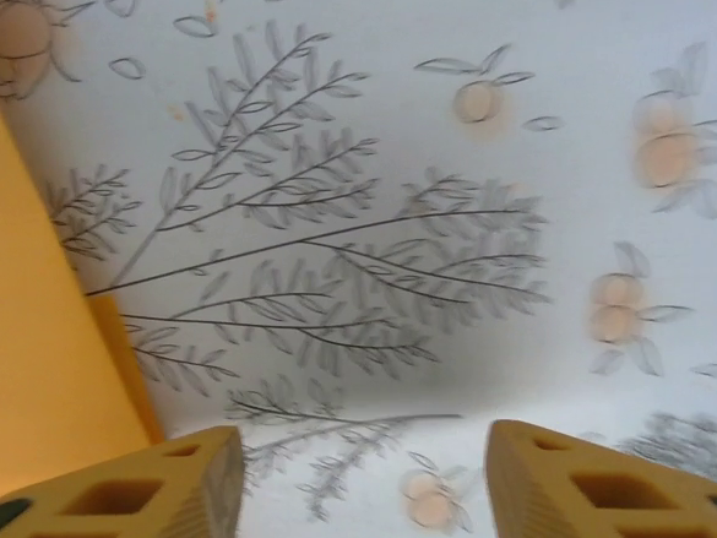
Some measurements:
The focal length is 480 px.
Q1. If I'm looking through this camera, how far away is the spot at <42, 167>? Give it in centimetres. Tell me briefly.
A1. The spot at <42, 167> sits about 9.7 cm away.

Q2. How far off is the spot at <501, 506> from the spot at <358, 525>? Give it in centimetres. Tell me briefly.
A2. About 4.5 cm.

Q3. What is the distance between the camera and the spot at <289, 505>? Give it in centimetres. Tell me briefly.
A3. The camera is 11.5 cm from the spot at <289, 505>.

